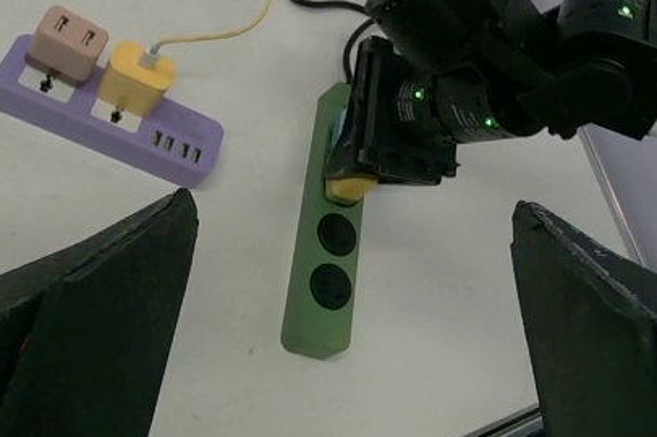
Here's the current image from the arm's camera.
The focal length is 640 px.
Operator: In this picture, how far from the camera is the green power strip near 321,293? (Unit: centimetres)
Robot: About 48.6 cm.
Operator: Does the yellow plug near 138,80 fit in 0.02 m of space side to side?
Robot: no
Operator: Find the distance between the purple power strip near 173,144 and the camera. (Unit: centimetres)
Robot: Around 47.0 cm.
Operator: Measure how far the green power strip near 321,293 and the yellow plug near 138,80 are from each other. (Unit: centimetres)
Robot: Roughly 20.7 cm.
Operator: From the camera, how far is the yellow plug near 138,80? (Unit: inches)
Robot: The depth is 16.9 in.
